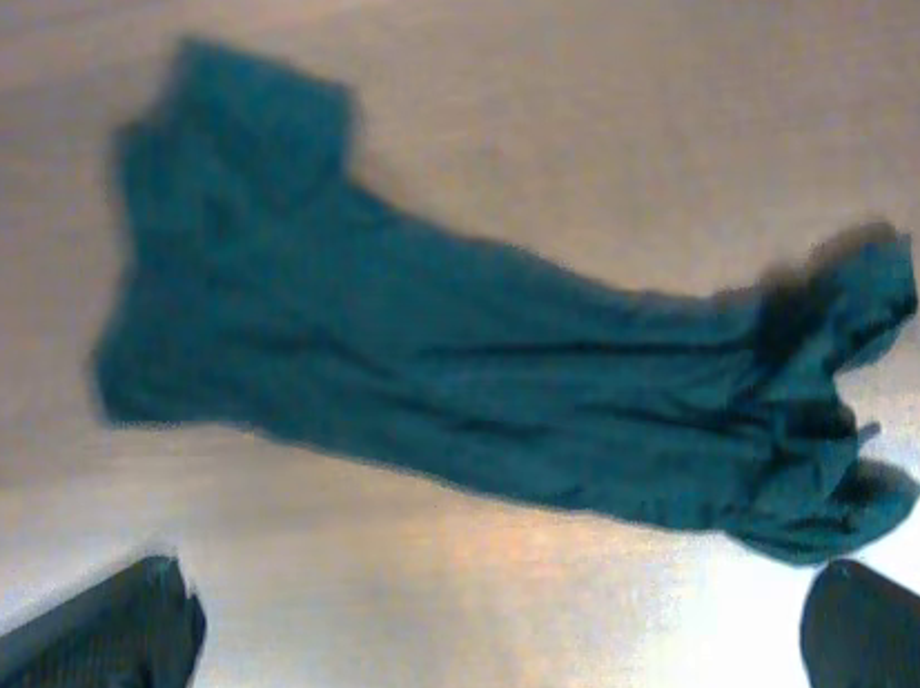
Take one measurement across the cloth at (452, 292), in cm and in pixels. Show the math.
True size ≈ 46.5 cm
Endpoints: (127, 225), (834, 371)
Size in pixels = √((834 - 127)² + (371 - 225)²) = 722 px
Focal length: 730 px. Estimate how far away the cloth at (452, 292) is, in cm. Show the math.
Depth = focal length · true size / size in pixels = 730 · 46.5 / 722 = 47.0 cm
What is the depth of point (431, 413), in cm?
46.4
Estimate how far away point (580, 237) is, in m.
0.453
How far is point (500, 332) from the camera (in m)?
0.457
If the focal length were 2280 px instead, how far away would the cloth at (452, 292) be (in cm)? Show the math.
Depth = focal length · true size / size in pixels = 2280 · 46.5 / 722 = 146.8 cm
